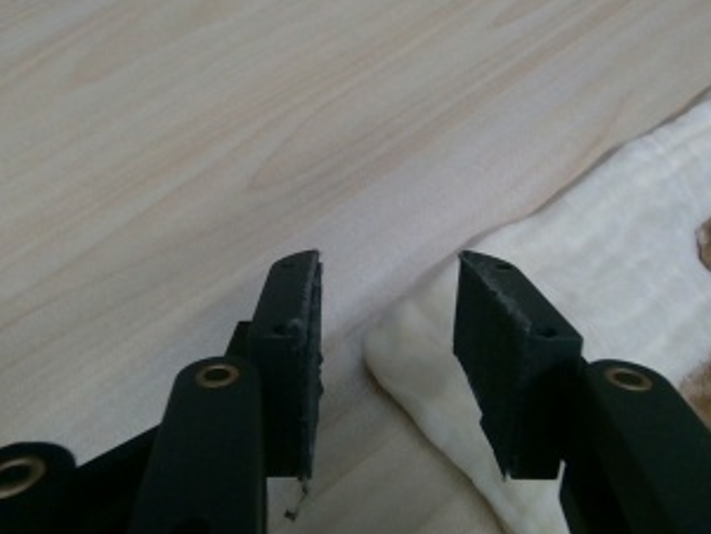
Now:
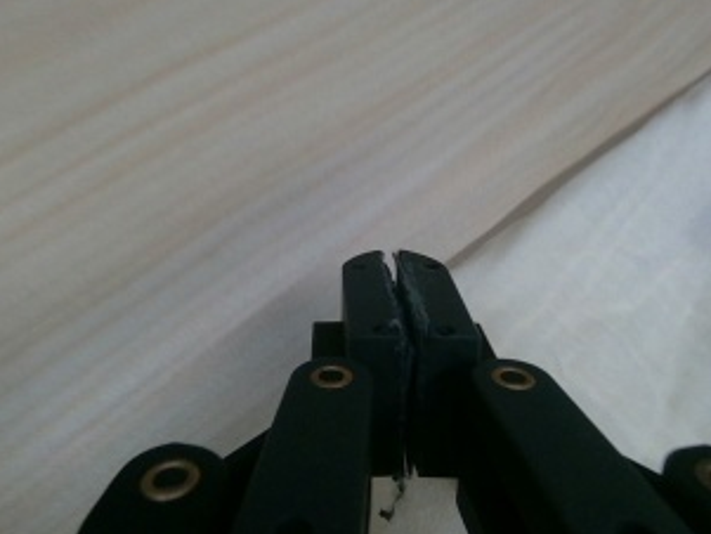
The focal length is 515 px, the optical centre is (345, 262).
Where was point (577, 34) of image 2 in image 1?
out of view
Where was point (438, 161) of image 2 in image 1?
out of view
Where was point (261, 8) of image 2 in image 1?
[470, 214]
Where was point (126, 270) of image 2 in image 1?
out of view
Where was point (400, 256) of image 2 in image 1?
on the gripper
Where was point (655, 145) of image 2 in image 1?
out of view
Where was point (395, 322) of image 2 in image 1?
on the gripper
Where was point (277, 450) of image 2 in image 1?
on the gripper
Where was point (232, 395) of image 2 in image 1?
out of view
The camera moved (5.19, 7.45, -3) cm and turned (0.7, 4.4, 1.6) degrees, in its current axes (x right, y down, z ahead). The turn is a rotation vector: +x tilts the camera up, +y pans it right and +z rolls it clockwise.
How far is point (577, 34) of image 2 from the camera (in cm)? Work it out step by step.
Same point in image 1: out of view, so can't triangulate
Estimated depth ≈ 17.7 cm
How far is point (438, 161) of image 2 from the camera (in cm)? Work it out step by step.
Same point in image 1: out of view, so can't triangulate
Estimated depth ≈ 15.0 cm
